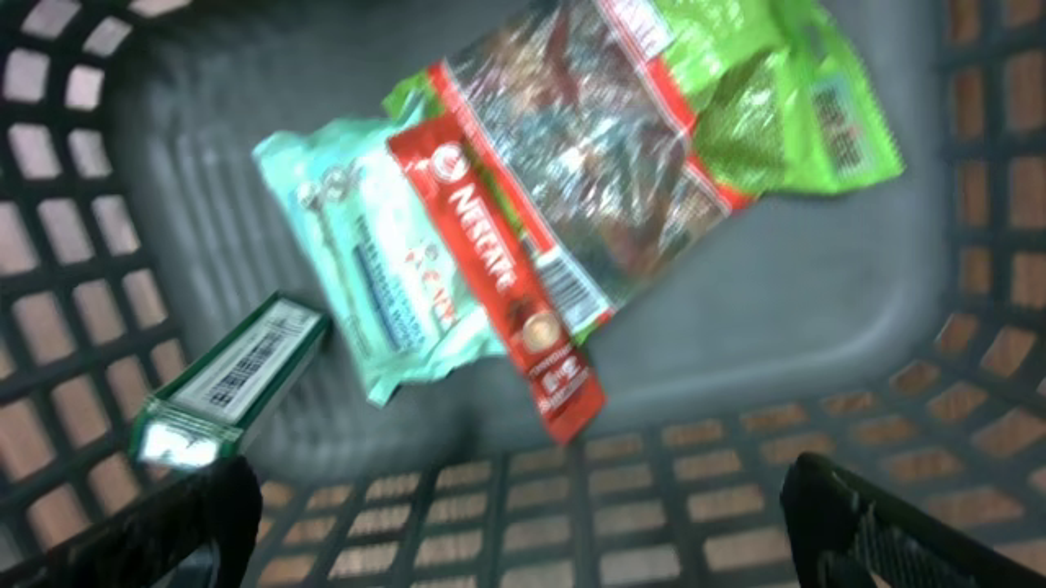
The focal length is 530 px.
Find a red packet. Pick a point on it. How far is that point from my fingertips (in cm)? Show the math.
Where the fingertips would meet: pixel (519, 483), depth ≈ 9.5 cm
Red packet: pixel (484, 245), depth ≈ 22.4 cm
Forward = object depth - fingertip depth = 22.4 - 9.5 = 12.9 cm
Right of the fingertips ≈ -1.6 cm
Down from the fingertips ≈ -5.5 cm
Total distance = sqrt(forward^2 + right^2 + down^2) = sqrt(12.9^2 + (-1.6)^2 + (-5.5)^2) = 14.1 cm
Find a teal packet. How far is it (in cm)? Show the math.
Position in the image: (409, 312)
Opposite edges: (333, 123), (438, 379)
Apparent size = sqrt((438 - 333)^2 + (379 - 123)^2) = 277 px
Actual size ≈ 12.1 cm
Depth = focal length * actual size / apparent size = 530 * 12.1 / 277 = 23.2 cm
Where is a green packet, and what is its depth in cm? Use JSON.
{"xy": [201, 418], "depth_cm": 17.9}
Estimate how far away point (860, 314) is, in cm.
24.6
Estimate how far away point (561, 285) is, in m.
0.235
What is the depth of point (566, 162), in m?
0.222
